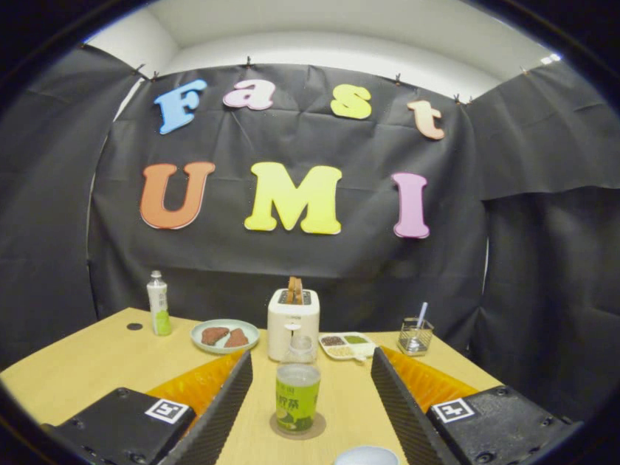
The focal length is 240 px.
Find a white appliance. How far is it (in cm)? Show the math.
Pixel: (289, 315)
Edge pixels: (267, 324), (319, 324)
Size in pixels = 319 − 267 = 52 px
Physical size ≈ 11.7 cm
Distance = focal length × physical size ÷ size in pixels = 240 × 11.7 ÷ 52 = 54.0 cm
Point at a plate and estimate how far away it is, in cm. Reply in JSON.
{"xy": [224, 322], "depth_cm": 68.7}
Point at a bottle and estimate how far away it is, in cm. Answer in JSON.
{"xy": [296, 374], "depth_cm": 26.5}
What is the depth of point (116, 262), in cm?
71.8
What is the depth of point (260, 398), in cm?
36.8
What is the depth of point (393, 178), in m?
0.837
